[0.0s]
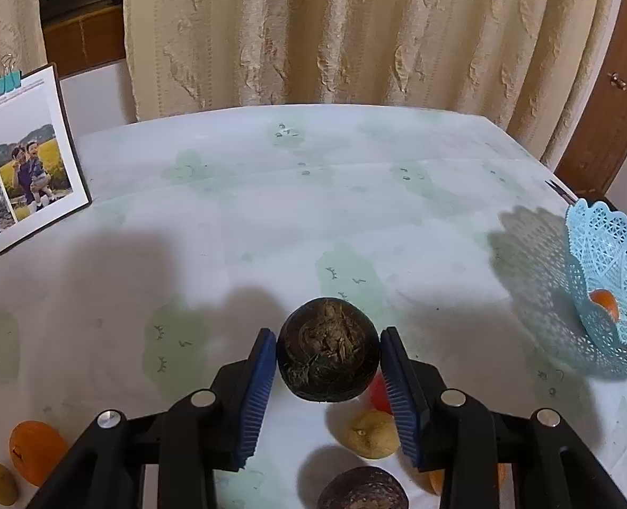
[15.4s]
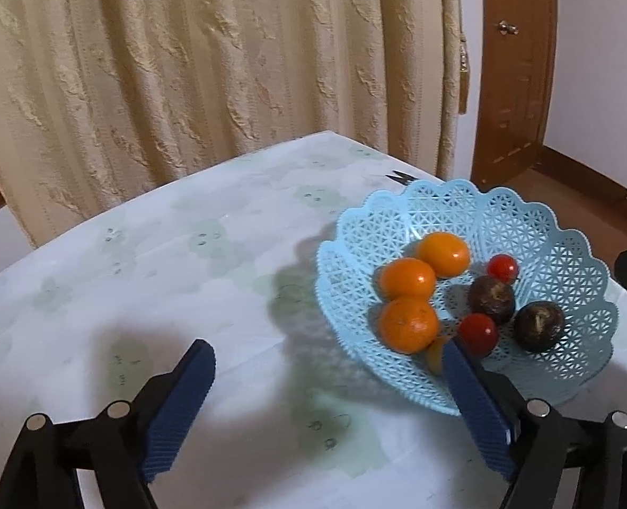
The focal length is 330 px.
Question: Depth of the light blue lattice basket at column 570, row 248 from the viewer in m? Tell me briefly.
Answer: Looks like 0.200 meters.

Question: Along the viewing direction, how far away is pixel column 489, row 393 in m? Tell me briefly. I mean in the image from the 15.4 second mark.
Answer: 0.072 meters, roughly.

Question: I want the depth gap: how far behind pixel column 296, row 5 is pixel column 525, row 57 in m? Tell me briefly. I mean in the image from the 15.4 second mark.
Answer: Roughly 0.656 meters.

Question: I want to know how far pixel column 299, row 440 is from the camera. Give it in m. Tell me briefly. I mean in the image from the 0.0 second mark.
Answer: Maybe 0.150 meters.

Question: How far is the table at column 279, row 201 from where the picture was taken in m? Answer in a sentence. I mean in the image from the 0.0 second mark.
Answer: It's about 0.274 meters away.

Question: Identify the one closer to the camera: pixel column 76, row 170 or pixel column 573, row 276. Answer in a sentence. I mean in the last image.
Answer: Pixel column 573, row 276 is nearer.

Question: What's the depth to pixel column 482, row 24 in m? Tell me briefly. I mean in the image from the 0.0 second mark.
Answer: 0.513 meters from the camera.

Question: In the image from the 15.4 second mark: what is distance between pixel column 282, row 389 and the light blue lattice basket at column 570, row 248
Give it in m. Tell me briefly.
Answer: 0.243 meters

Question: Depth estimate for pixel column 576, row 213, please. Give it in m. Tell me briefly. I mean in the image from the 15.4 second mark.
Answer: Roughly 1.463 meters.

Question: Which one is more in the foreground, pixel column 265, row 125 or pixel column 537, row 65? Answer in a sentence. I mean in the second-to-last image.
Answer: Pixel column 265, row 125 is closest.

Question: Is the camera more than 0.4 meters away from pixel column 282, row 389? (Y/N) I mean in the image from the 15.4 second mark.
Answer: N

